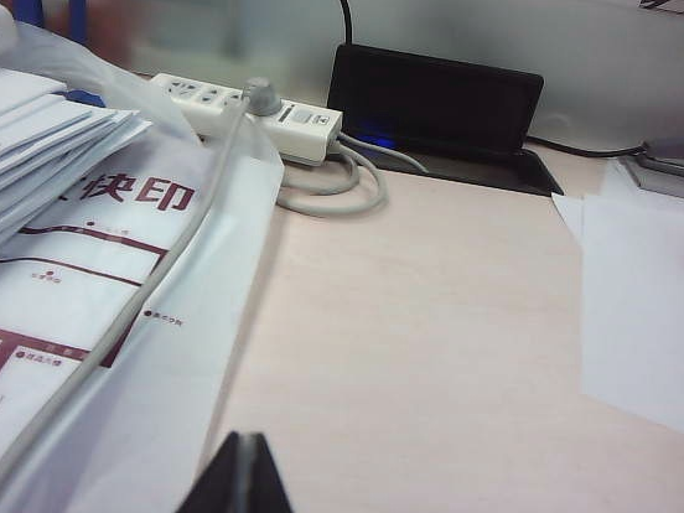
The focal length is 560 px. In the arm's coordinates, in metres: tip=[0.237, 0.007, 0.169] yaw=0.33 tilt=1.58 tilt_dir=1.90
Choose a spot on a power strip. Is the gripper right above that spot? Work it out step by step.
Power strip: pixel (302, 129)
Where the gripper would land: below the picture
Gap right in the picture ≈ 0.018 m
Gap up in the picture ≈ 0.421 m
Picture right, in the arm's axes = (cos(yaw), sin(yaw)) = (cos(0.33), sin(0.33)) = (0.946, 0.324)
Picture up, in the arm's axes = (-sin(yaw), cos(yaw)) = (-0.324, 0.946)
Move = gap right · picture right + gap up · picture up = 0.018 · (0.946, 0.324) + 0.421 · (-0.324, 0.946) = (-0.119, 0.404) m
Goal = tip + move = (0.237, 0.007) + (-0.119, 0.404) = (0.118, 0.411) m
Distance to move = √((-0.119)² + 0.404²) = 0.421 m
Lined up (within 0.02 m)? 0.421 ≥ 0.02, so no
